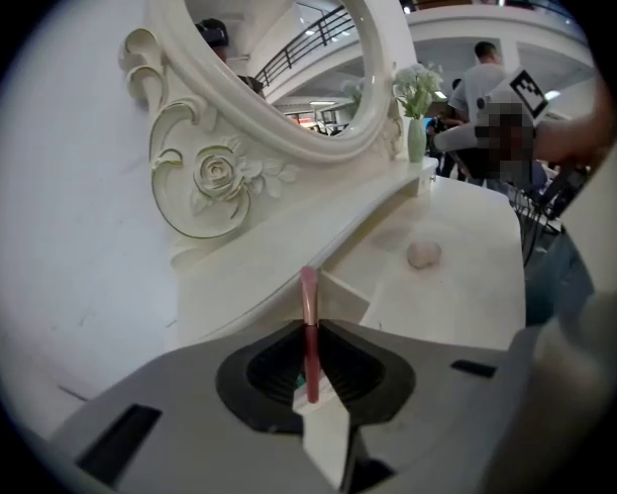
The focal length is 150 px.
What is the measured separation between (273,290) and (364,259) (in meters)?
0.176

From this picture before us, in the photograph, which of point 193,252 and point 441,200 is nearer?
point 193,252

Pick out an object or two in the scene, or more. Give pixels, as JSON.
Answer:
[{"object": "thin pink makeup stick", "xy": [308, 299]}]

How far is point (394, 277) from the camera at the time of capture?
213 millimetres

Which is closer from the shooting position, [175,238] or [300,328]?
[300,328]

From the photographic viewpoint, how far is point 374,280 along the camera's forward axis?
21.8 cm

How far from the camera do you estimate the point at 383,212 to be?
356 millimetres

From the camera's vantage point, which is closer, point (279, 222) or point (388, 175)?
point (279, 222)

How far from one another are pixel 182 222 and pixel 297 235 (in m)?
0.149

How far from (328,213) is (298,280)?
0.120 m

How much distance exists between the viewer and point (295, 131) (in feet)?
0.642

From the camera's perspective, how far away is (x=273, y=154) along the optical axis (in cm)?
20.5

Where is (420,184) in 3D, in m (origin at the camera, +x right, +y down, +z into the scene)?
(0.324, -0.180, 0.362)

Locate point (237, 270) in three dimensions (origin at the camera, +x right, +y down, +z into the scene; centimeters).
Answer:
(-8.5, 2.8, 17.2)

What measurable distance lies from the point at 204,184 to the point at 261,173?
0.084 metres

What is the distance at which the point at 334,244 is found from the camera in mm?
171

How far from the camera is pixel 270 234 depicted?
0.719 ft

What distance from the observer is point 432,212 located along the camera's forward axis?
1.030 ft
